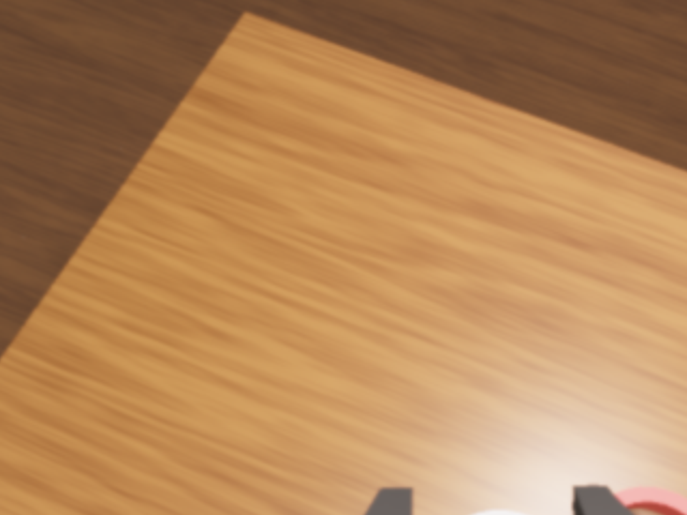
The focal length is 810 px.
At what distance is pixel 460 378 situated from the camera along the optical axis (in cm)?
52.5

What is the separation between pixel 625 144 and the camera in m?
1.569

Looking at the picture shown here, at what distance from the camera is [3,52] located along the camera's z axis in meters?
1.725

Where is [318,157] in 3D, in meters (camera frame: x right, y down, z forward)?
(-0.017, -0.074, 0.609)

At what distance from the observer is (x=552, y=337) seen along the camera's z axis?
0.534 m

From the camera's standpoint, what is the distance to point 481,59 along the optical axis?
168.1 centimetres

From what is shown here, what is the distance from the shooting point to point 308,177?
1.973 ft

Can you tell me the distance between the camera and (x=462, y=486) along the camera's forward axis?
493 mm

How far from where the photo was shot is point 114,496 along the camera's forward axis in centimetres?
50.2

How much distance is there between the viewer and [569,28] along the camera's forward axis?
67.40 inches
